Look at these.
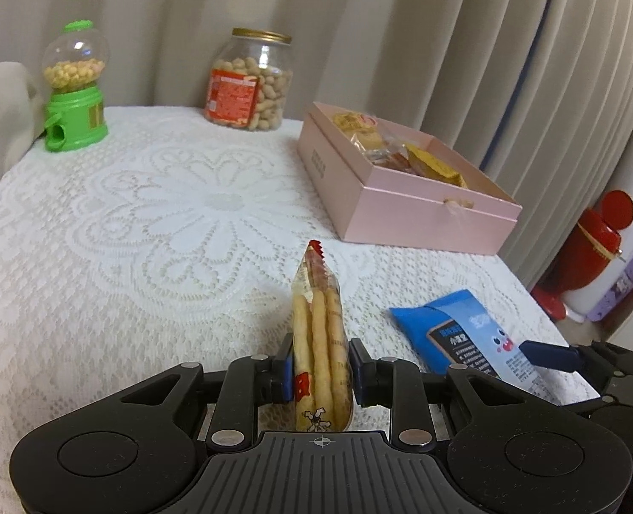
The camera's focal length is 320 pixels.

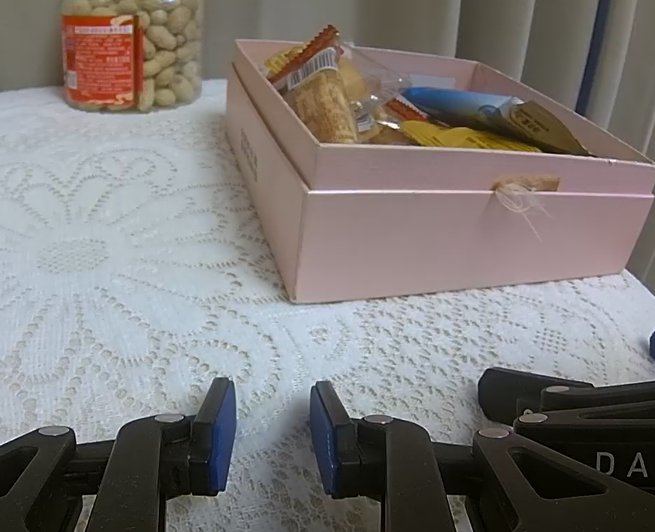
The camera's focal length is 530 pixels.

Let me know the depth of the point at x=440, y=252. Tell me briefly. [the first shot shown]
Depth: 11.6 inches.
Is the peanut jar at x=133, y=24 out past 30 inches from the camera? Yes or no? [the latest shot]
no
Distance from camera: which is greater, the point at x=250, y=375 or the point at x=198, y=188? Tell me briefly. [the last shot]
Farther: the point at x=198, y=188
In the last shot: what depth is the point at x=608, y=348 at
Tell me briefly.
8.7 inches from the camera.
